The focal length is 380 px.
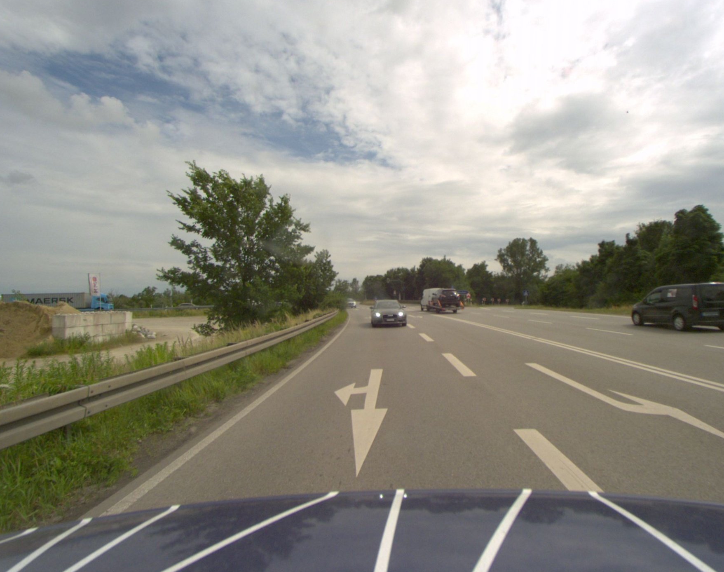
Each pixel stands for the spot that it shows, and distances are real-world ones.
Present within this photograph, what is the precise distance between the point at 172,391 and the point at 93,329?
2832 cm

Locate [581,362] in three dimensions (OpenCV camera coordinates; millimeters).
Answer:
(5234, 1818, 8318)

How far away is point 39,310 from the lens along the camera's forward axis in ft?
93.8

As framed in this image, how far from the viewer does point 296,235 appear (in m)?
17.1

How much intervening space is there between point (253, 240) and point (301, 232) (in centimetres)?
207

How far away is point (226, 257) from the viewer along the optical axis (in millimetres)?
17282

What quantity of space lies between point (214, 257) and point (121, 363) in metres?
11.8

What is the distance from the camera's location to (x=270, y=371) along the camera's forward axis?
836 centimetres

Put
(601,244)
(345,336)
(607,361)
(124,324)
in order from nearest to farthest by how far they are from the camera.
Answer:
1. (607,361)
2. (345,336)
3. (124,324)
4. (601,244)

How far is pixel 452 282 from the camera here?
6475cm

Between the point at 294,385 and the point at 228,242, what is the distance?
11.5 m

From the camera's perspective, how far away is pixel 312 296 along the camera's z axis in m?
56.3

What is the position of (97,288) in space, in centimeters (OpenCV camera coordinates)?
(-4421, 54, 6874)

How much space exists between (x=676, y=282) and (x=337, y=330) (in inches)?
1053

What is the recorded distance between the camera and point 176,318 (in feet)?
204

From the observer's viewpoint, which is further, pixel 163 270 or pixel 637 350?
pixel 163 270

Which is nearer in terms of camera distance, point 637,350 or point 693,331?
point 637,350

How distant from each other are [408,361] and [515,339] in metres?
5.68

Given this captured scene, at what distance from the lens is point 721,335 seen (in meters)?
11.8

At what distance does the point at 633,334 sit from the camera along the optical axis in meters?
13.3

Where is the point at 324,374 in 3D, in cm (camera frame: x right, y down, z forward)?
(-81, 201, 854)

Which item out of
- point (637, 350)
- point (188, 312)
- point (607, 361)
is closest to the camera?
point (607, 361)

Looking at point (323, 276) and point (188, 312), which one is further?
point (188, 312)
